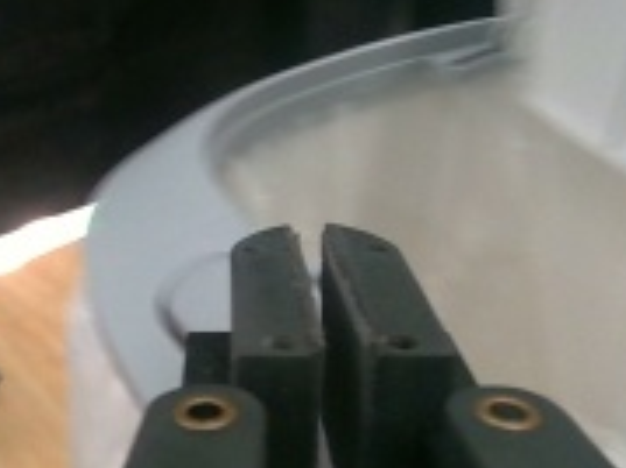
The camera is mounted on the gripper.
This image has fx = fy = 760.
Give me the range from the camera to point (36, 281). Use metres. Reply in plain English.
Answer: It's about 0.55 m away.
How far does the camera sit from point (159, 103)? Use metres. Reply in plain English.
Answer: About 1.39 m.
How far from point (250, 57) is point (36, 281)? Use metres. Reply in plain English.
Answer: About 1.00 m.
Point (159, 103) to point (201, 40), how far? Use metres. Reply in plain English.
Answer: About 0.14 m apart.
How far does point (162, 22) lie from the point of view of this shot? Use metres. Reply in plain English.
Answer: It's about 1.32 m away.
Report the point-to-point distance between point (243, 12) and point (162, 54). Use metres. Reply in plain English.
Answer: My estimate is 0.18 m.
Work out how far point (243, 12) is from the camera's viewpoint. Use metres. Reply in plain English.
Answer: It's 1.42 m away.
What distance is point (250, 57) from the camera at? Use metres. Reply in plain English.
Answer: Somewhere near 1.47 m.
